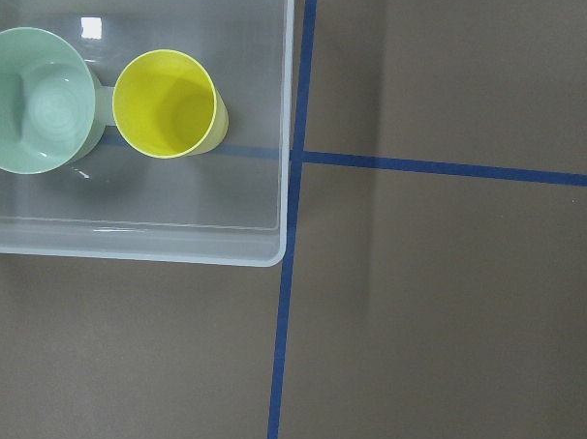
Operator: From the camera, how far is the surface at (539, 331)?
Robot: 396 mm
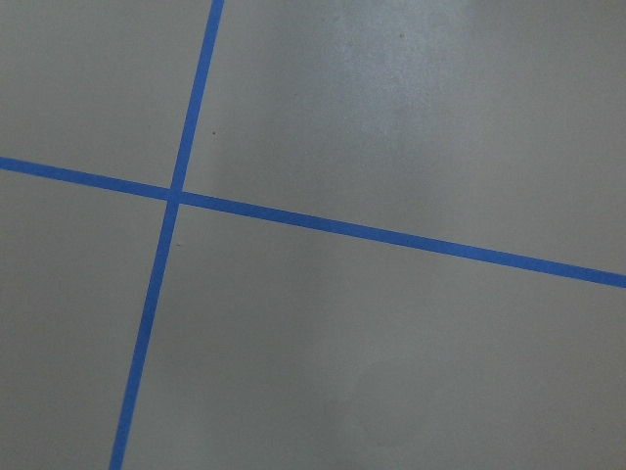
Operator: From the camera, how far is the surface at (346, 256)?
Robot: 363 mm
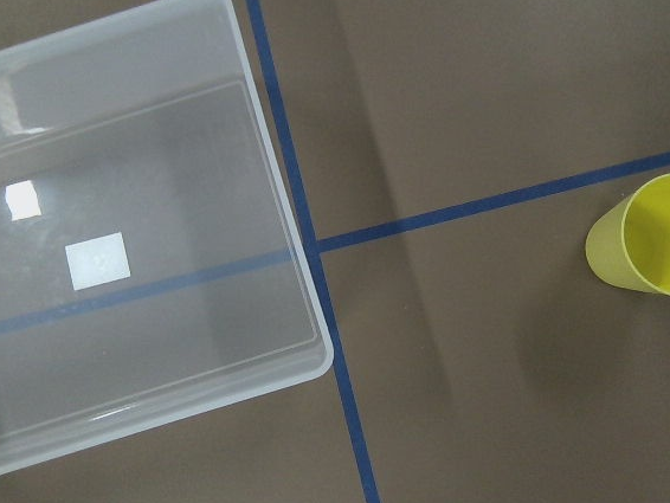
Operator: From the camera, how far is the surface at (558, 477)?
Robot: 398 mm
